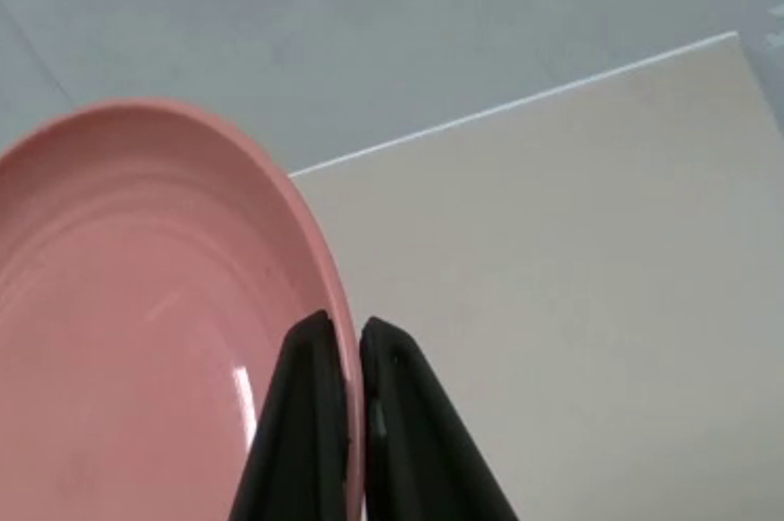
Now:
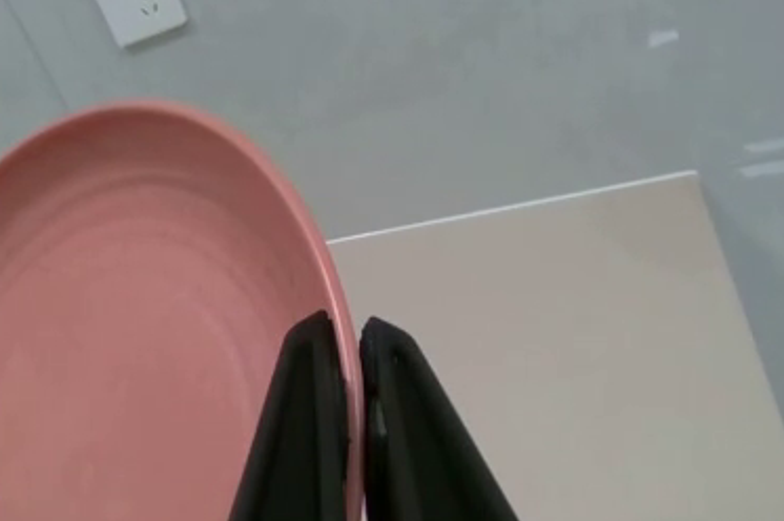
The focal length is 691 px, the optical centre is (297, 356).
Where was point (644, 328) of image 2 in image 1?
[687, 219]
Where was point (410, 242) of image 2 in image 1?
[417, 155]
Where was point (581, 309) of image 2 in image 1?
[612, 206]
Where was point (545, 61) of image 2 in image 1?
out of view
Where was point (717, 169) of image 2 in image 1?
[759, 29]
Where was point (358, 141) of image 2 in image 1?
[349, 47]
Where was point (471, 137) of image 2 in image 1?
[474, 27]
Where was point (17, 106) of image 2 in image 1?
out of view
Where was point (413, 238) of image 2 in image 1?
[419, 150]
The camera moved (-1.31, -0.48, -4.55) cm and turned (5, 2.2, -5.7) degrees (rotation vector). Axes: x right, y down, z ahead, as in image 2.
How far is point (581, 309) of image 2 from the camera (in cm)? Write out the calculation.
Match in image 1: (612, 206)
Lens distortion: small
With the camera's turn undone = (612, 206) rotated by (-5, -2.2, 5.7) degrees = (587, 300)
Disparity in y = 300 - 309 = -9 px, too small to triangulate
Estimated depth: about 53.8 cm
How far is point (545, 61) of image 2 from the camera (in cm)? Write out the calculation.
Match in image 1: out of view, so can't triangulate
Estimated depth: about 59.7 cm
